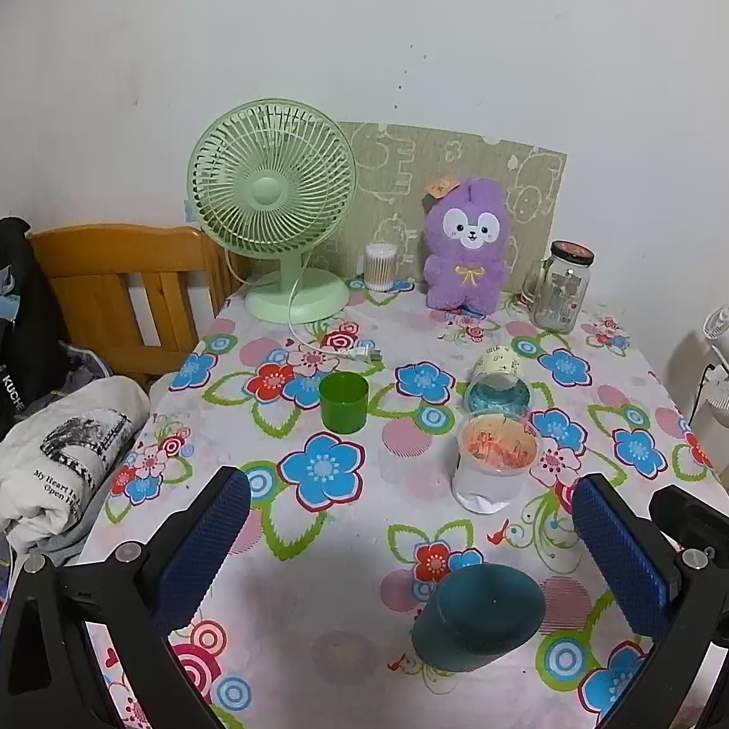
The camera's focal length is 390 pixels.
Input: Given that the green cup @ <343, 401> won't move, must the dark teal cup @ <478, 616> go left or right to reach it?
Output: left
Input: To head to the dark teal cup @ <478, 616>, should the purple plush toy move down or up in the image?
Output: down
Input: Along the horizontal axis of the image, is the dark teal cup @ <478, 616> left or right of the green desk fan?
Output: right
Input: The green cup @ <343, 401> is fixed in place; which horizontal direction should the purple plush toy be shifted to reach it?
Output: left
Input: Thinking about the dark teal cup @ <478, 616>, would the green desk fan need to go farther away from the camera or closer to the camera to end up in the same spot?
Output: closer
